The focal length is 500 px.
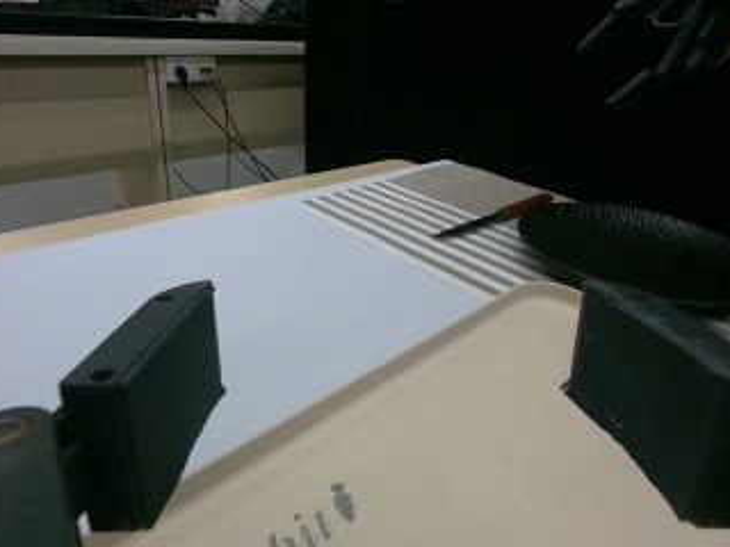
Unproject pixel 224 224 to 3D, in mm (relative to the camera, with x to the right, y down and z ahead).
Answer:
(-134, -47, 469)

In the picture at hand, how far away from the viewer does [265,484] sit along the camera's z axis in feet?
0.714

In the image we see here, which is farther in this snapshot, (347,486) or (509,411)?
(509,411)

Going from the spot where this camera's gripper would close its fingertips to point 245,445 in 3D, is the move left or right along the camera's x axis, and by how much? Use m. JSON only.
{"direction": "left", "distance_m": 0.063}

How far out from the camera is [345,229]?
48.2 cm

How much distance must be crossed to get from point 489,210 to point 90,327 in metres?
0.415

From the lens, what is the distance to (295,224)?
48.3cm

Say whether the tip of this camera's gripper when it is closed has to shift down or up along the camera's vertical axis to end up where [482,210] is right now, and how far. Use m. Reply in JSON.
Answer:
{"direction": "up", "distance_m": 0.078}

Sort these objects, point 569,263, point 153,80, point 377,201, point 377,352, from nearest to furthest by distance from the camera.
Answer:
point 377,352, point 569,263, point 377,201, point 153,80

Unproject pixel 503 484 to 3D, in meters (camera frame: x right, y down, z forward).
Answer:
(0.064, 0.098, 0.229)

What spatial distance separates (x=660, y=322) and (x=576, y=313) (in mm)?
316

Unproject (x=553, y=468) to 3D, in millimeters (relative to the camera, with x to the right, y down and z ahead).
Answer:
(91, 95, 240)

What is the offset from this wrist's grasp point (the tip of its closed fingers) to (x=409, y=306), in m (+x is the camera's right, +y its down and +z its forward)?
(0.025, 0.017, 0.254)

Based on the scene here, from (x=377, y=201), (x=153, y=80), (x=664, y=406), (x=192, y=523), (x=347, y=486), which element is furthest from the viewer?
(x=153, y=80)

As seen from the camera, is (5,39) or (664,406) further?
(5,39)

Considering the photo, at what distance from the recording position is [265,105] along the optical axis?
1.911 meters

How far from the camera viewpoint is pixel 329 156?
1.507 m

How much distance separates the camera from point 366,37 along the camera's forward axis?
123.4cm

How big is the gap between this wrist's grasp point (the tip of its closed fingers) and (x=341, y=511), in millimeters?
135

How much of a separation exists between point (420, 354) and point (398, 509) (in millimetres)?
107

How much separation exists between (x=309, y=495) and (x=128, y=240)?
0.304 meters

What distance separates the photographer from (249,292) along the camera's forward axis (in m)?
0.366

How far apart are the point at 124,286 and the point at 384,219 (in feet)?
0.847

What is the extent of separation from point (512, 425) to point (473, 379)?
0.039 meters

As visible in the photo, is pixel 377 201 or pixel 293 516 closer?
pixel 293 516

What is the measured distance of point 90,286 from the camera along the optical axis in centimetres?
35.3

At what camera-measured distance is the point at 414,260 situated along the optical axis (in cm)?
43.4
